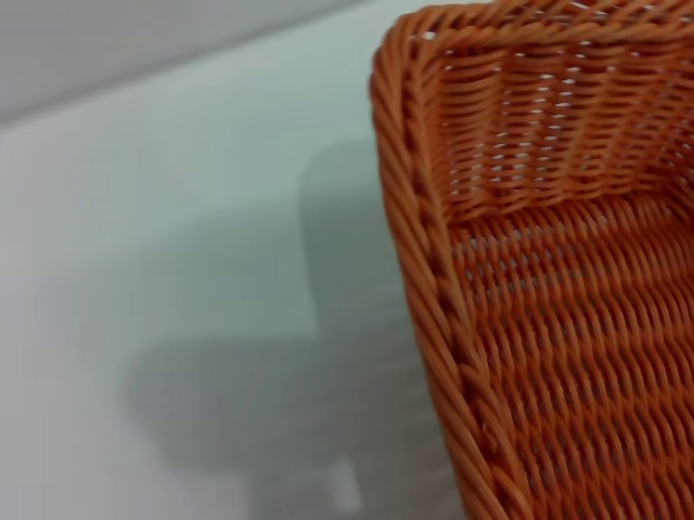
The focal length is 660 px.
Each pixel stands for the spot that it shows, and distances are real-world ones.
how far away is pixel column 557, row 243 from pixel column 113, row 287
Around 24.3 cm
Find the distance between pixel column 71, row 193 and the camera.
Around 38.1 cm
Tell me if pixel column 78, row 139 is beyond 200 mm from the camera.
Yep
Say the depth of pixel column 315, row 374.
Around 34.5 cm
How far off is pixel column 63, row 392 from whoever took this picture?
Around 33.9 cm
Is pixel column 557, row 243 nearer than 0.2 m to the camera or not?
Nope
